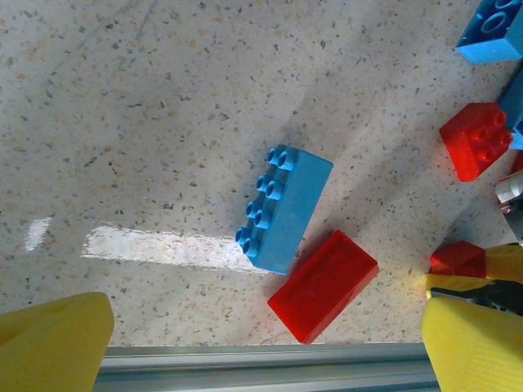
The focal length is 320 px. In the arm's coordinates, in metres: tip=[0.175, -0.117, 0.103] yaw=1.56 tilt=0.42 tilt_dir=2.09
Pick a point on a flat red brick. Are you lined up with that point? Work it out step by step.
Flat red brick: pixel (323, 286)
Going straight down, the gripper lands at: (206, 216)
Error right in the image ≈ 0.062 m
Error up in the image ≈ -0.043 m
Image right, in the arm's axes = (cos(yaw), sin(yaw)) = (cos(1.56), sin(1.56)) = (0.011, 1.000)
Image up, in the arm's axes = (-sin(yaw), cos(yaw)) = (-1.000, 0.011)
Move = error right · image right + error up · image up = 0.062 · (0.011, 1.000) + (-0.043) · (-1.000, 0.011) = (0.044, 0.062) m
Target = tip + move = (0.175, -0.117) + (0.044, 0.062) = (0.219, -0.055) m
Length of the move = √(0.044² + 0.062²) = 0.076 m
Lined up (within 0.02 m)? 0.076 ≥ 0.02, so no
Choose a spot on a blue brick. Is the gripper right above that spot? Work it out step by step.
Blue brick: pixel (286, 208)
Going straight down, the gripper lands at: (206, 216)
Error right in the image ≈ 0.035 m
Error up in the image ≈ 0.010 m
Image right, in the arm's axes = (cos(yaw), sin(yaw)) = (cos(1.56), sin(1.56)) = (0.011, 1.000)
Image up, in the arm's axes = (-sin(yaw), cos(yaw)) = (-1.000, 0.011)
Move = error right · image right + error up · image up = 0.035 · (0.011, 1.000) + 0.010 · (-1.000, 0.011) = (-0.010, 0.035) m
Target = tip + move = (0.175, -0.117) + (-0.010, 0.035) = (0.165, -0.082) m
Length of the move = √((-0.010)² + 0.035²) = 0.036 m
Lined up (within 0.02 m)? 0.036 ≥ 0.02, so no
